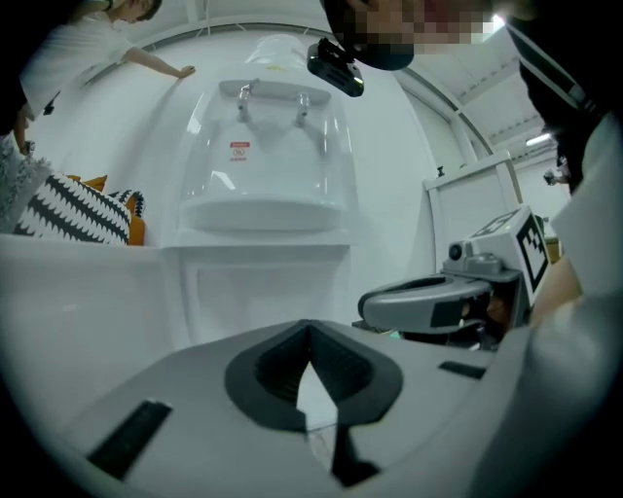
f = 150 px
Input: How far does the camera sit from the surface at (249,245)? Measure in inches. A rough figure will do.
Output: About 7 inches.
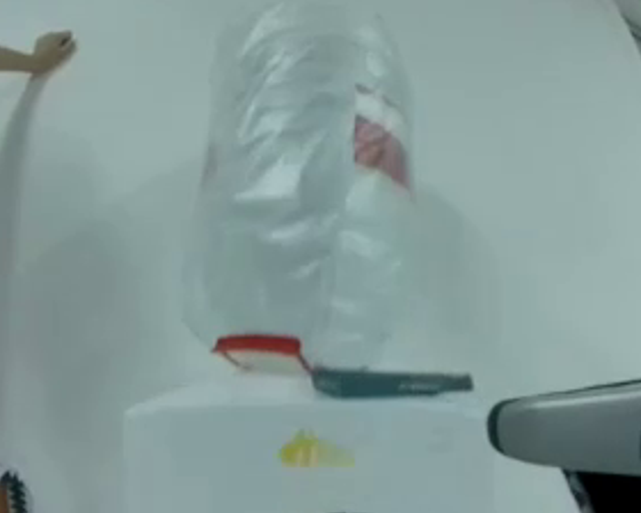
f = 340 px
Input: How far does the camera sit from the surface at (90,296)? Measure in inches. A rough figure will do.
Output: About 22 inches.
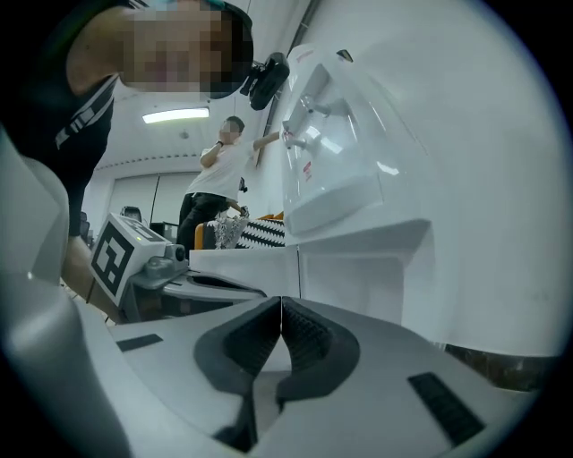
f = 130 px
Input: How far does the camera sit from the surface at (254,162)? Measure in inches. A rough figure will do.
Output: About 121 inches.
